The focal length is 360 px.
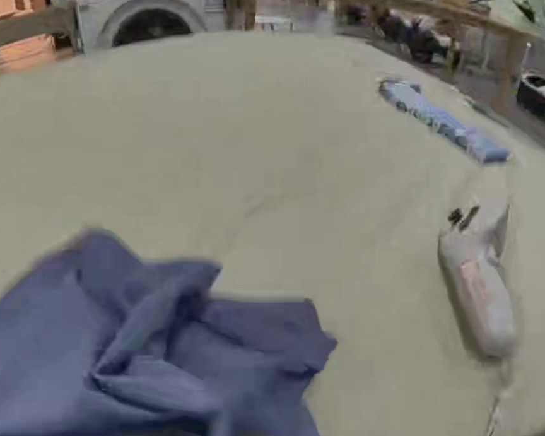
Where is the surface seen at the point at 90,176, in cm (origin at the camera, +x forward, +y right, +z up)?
(33.5, -18.4, 4.7)

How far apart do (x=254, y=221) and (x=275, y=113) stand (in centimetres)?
24.0

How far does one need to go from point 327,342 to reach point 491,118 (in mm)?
622

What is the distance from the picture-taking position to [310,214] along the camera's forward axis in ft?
0.979

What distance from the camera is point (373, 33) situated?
16.684 ft

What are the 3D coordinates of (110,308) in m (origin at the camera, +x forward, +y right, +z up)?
(0.146, -0.073, -0.040)

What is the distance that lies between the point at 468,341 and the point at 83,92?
2.199ft

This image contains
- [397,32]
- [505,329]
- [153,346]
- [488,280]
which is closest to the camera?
[153,346]

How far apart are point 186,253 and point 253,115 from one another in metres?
0.270

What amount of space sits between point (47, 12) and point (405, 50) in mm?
3891

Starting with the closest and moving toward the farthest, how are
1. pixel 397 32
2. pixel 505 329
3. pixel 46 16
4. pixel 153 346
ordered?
pixel 153 346 < pixel 505 329 < pixel 46 16 < pixel 397 32

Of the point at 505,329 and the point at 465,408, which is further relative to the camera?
the point at 505,329

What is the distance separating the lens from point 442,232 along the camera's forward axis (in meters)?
0.295

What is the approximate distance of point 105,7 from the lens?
1179 mm

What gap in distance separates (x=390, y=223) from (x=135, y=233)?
0.689 feet

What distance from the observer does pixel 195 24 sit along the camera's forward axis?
1.340 meters

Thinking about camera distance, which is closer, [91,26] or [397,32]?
[91,26]

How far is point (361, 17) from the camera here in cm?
549.0

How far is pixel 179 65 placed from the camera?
0.683 metres

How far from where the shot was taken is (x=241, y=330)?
0.156m

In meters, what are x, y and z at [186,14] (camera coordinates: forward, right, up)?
(1.301, -0.309, 0.842)

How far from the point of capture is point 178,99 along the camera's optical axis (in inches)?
20.14

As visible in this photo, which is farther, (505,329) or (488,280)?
(488,280)
